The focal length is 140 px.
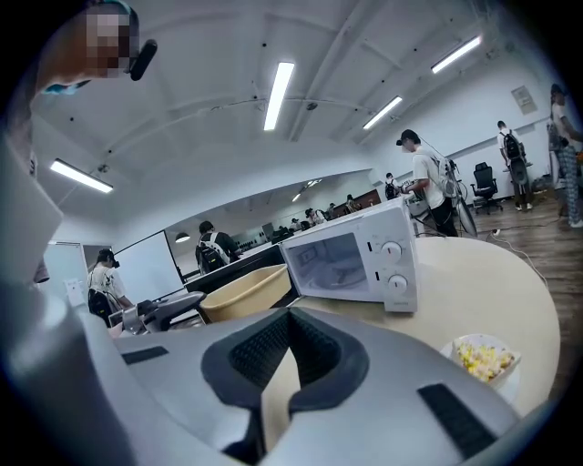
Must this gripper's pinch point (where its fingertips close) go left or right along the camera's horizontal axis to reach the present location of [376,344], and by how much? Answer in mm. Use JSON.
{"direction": "right", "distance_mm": 48}

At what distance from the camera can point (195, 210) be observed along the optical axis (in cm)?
257.9

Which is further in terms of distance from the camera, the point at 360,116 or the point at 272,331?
the point at 360,116

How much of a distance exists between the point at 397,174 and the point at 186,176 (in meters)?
5.791

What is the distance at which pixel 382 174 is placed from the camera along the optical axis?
3.868m

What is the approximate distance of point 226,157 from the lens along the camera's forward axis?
275.7 cm

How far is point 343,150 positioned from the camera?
376.6cm

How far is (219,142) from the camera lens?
101.99 inches

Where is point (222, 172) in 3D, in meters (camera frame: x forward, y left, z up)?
(2.749, 1.557, 1.486)

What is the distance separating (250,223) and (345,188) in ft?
11.822

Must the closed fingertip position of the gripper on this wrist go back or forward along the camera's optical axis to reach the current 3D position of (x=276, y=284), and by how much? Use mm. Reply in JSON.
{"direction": "forward", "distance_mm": 123}

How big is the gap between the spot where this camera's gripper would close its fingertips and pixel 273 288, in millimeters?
124

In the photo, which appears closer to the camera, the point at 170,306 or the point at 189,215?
the point at 170,306

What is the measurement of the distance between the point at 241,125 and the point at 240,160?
0.797m

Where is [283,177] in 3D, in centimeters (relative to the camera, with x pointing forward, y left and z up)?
(319.2, 19.2, 149.4)

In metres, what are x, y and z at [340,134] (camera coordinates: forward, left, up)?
(3.457, -1.471, 3.148)

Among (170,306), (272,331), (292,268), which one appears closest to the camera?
(272,331)

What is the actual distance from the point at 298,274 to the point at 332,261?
8.99 inches

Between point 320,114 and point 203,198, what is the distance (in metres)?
3.328

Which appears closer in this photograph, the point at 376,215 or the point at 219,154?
the point at 376,215

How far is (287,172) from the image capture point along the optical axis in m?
3.223

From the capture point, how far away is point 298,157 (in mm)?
3311

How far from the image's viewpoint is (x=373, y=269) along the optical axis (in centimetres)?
29.8

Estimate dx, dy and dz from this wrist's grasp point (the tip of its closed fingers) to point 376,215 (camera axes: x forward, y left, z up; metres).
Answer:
(0.132, -0.171, 0.097)

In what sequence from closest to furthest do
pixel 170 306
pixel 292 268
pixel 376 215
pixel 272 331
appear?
1. pixel 272 331
2. pixel 170 306
3. pixel 376 215
4. pixel 292 268

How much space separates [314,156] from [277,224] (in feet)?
7.694

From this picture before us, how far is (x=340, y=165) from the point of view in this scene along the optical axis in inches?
145.92
